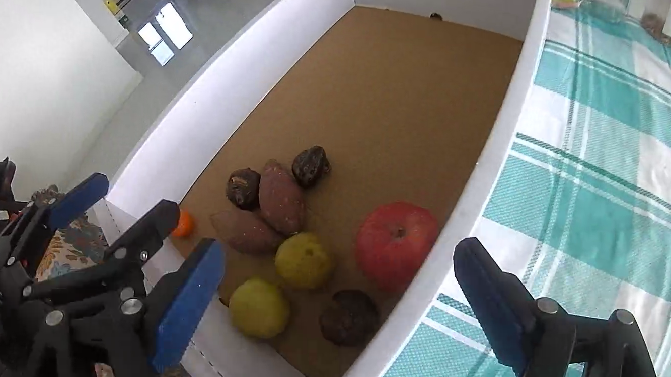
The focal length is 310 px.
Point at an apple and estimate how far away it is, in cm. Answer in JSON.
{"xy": [395, 237], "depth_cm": 20.6}
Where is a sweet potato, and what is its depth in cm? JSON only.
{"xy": [281, 199], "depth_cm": 27.3}
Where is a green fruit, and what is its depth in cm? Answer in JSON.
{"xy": [258, 305], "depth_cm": 21.9}
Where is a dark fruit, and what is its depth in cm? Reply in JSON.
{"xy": [348, 321], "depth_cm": 21.0}
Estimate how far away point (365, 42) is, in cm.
40.4
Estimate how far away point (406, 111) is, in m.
0.325
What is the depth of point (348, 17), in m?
0.449
